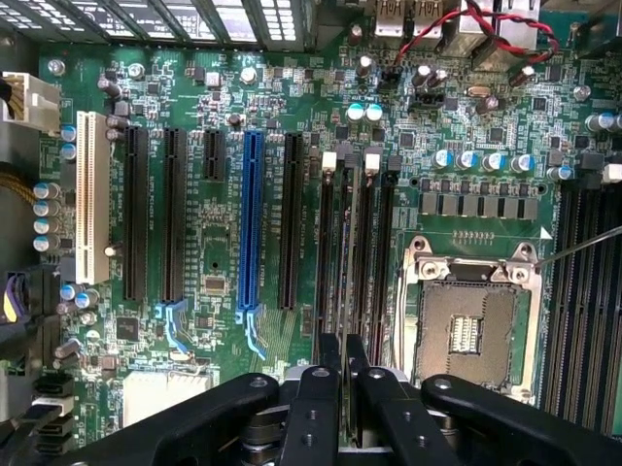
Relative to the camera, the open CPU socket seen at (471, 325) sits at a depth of 20.3 cm.
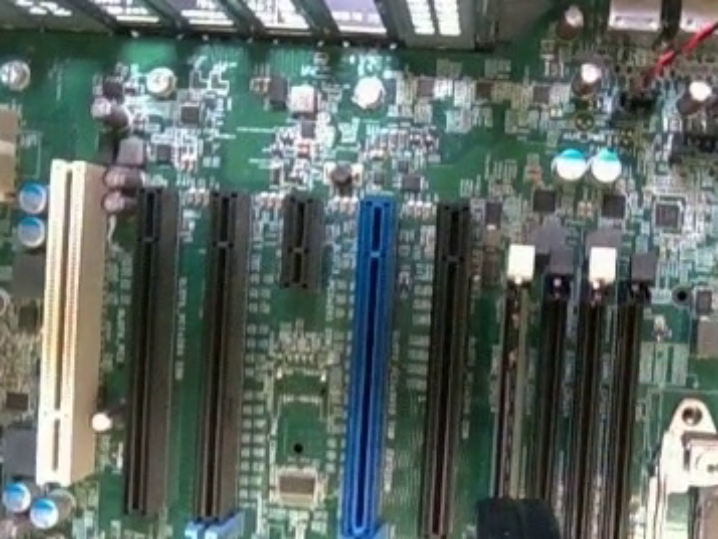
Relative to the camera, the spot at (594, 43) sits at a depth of 21.1 cm.
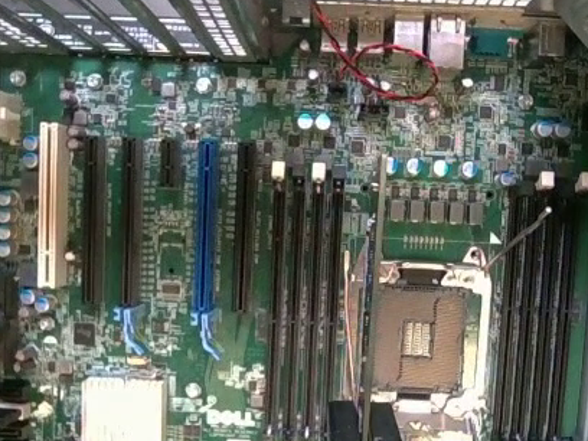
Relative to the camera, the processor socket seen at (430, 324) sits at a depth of 30.1 cm.
